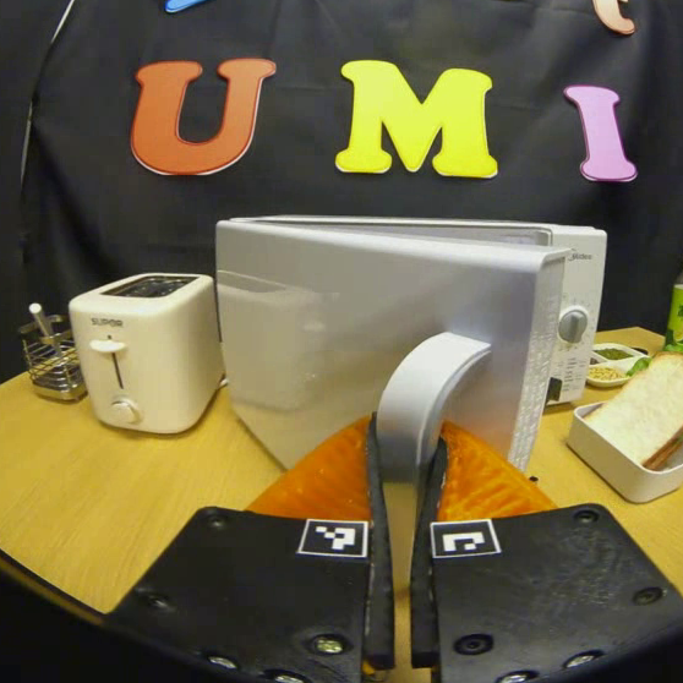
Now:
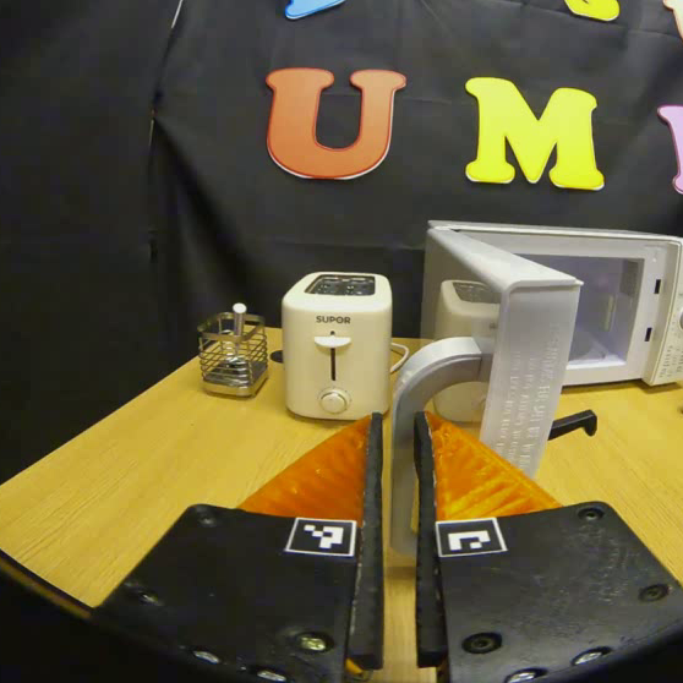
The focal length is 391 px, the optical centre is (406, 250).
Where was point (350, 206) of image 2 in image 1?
[211, 203]
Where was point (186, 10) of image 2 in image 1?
[75, 10]
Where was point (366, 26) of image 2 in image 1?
[243, 14]
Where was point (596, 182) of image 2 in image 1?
[488, 170]
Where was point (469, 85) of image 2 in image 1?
[345, 68]
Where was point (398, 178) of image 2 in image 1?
[264, 171]
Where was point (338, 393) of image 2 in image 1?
[127, 402]
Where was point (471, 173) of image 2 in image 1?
[342, 163]
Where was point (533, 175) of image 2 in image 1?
[413, 163]
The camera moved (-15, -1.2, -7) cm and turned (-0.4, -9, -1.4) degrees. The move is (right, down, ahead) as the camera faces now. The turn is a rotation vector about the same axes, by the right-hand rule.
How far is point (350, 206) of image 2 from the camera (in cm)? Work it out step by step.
Match in image 1: (211, 203)
Lens distortion: too large to triangulate
Depth by eye ≈ 79.9 cm
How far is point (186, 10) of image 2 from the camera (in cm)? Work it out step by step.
Match in image 1: (75, 10)
Lens distortion: too large to triangulate
Depth by eye ≈ 70.2 cm
